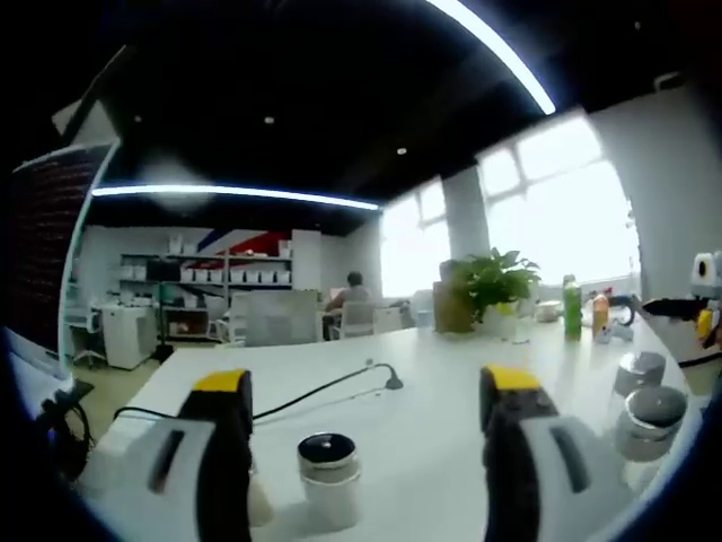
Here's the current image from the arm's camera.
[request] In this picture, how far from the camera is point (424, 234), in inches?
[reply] 145in
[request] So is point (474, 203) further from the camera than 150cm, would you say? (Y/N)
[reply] Y
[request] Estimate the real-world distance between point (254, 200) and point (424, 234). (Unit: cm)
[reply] 331cm
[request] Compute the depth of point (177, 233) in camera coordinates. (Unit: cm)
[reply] 386cm
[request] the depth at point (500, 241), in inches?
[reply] 98in
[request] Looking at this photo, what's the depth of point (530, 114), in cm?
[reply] 184cm
